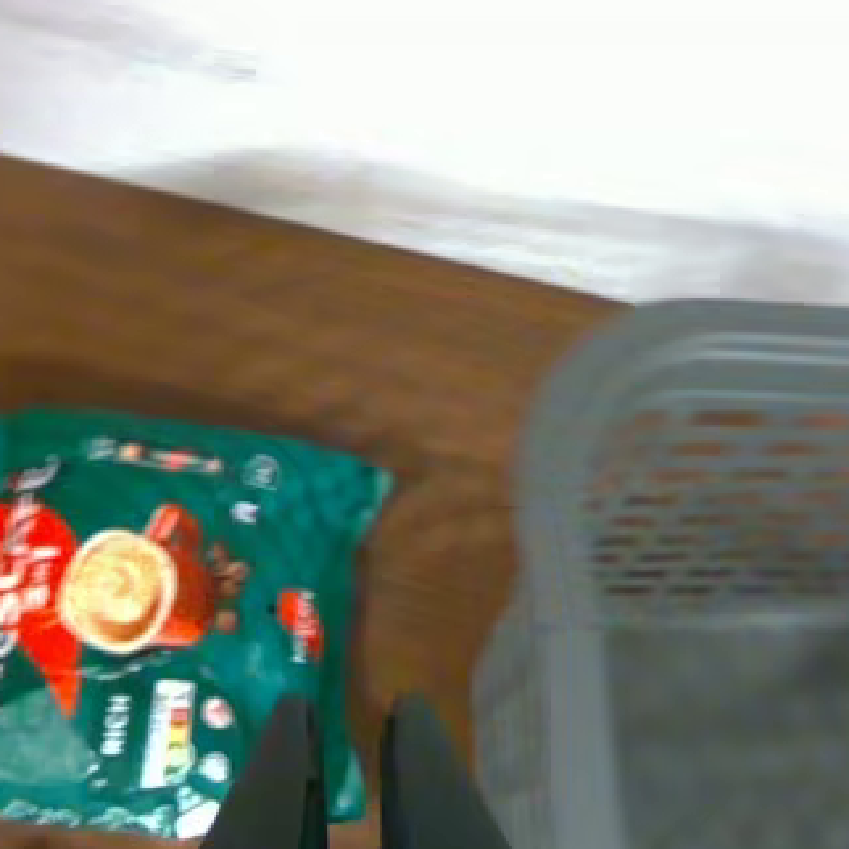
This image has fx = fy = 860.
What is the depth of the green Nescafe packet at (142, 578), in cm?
41.4
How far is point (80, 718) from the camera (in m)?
0.378
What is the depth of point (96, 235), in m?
0.583
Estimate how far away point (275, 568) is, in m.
0.443
